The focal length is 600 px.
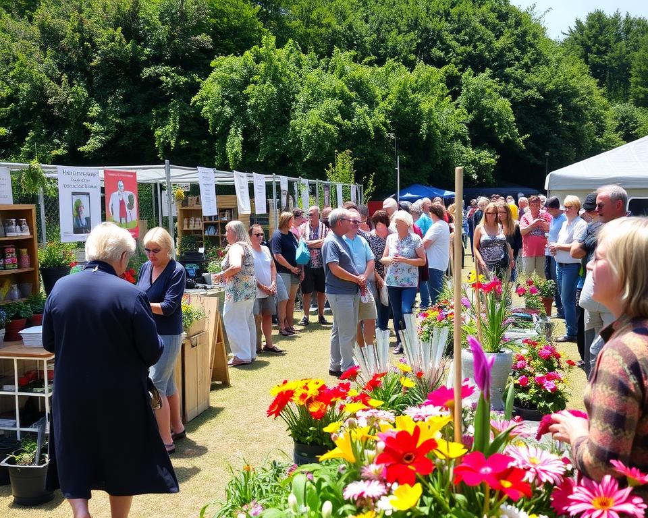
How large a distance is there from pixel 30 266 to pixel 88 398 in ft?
9.62

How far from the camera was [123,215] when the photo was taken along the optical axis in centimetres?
634

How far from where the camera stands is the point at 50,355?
425 cm

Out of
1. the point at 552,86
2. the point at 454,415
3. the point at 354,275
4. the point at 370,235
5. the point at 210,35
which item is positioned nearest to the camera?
the point at 454,415

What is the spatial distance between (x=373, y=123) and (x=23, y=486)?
76.4ft

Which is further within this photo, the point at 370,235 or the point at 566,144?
the point at 566,144

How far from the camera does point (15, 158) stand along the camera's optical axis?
26281mm

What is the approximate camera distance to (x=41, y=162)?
84.6ft

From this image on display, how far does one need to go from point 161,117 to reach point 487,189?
18.7 m

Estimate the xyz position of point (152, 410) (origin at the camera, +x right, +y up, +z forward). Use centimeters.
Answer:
(-87, -77, 304)

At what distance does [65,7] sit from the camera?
1086 inches

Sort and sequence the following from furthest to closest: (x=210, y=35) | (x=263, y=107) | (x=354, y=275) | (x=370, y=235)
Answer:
(x=210, y=35)
(x=263, y=107)
(x=370, y=235)
(x=354, y=275)

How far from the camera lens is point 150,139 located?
28.0m

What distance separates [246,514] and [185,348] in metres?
3.54

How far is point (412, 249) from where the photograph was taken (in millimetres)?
7039

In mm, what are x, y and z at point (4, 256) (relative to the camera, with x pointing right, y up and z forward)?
(-2685, 20, 5055)

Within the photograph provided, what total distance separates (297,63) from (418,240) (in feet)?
73.4

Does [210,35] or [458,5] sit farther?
[458,5]

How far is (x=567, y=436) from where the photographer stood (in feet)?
5.51

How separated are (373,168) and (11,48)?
1725 cm

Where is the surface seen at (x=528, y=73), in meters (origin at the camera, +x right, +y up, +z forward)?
(12.16, 11.04, 35.84)

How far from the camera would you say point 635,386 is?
1426mm

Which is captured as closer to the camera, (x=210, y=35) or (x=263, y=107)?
(x=263, y=107)
